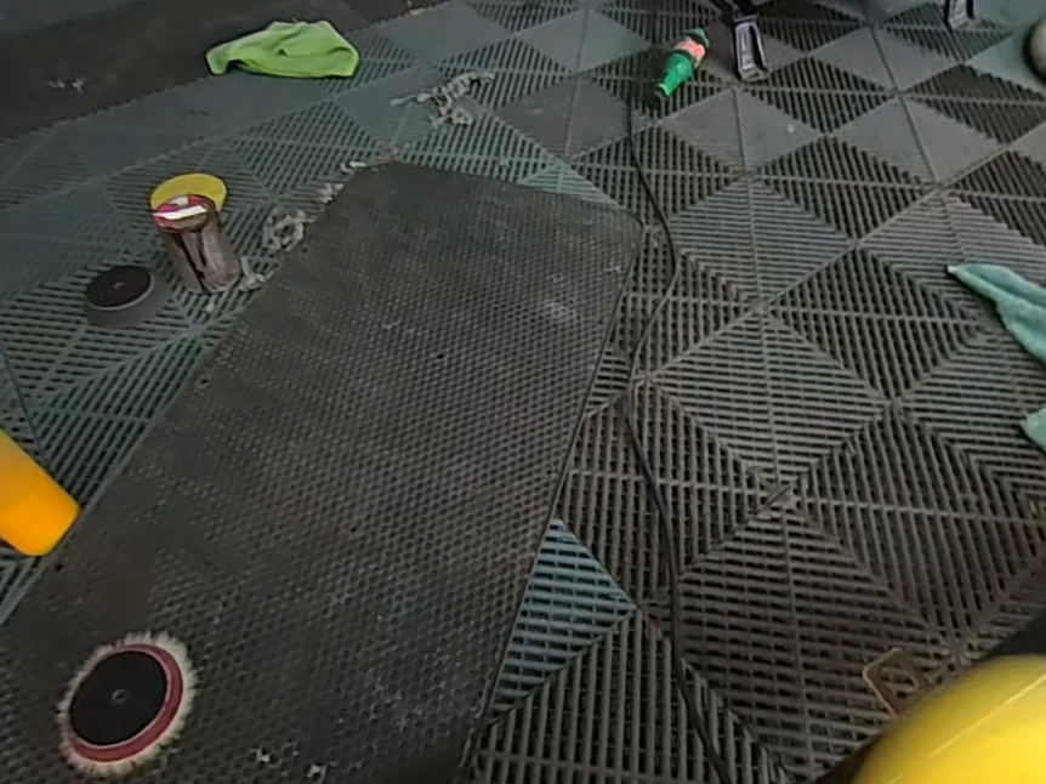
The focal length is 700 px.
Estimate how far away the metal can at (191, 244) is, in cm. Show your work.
Edges: (177, 196), (221, 292)
Actual span ≈ 13.7 cm
Apparent span = √((221 − 177)² + (292 − 196)²) = 106 px
Depth = focal length × actual span / apparent span = 700 × 13.7 / 106 = 90.5 cm
